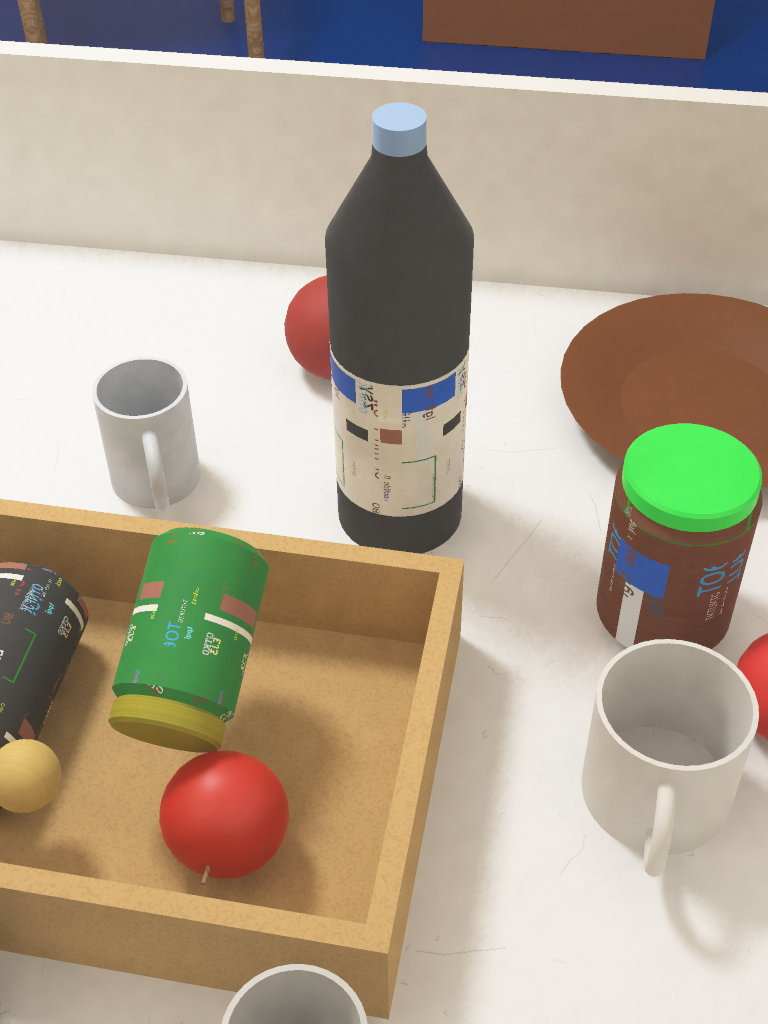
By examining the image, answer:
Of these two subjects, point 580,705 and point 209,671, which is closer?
point 209,671

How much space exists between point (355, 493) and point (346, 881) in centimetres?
26.4

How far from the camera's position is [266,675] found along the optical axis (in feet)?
2.844

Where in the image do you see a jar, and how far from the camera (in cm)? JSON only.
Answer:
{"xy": [678, 536], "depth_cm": 79.2}

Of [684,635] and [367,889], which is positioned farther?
[684,635]

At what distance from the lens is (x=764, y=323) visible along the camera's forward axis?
1.084 m

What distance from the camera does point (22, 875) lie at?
27.22 inches

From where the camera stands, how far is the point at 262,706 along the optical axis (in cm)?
85.0

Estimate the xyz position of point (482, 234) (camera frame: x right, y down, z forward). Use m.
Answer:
(0.081, -0.228, 1.123)

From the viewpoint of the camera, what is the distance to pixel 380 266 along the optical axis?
77.1 centimetres

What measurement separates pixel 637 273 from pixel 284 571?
1.475 ft

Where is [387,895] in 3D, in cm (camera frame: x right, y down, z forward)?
(0.2, 19.2, 68.2)

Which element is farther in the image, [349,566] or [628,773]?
[349,566]

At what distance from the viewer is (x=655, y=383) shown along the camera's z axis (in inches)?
41.61

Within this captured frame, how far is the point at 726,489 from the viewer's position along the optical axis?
793mm

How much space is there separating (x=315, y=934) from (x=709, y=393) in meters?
0.560

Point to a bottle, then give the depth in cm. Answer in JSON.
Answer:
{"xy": [399, 342], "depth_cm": 80.4}

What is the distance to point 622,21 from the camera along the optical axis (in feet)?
8.607

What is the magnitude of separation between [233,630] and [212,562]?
0.129 ft
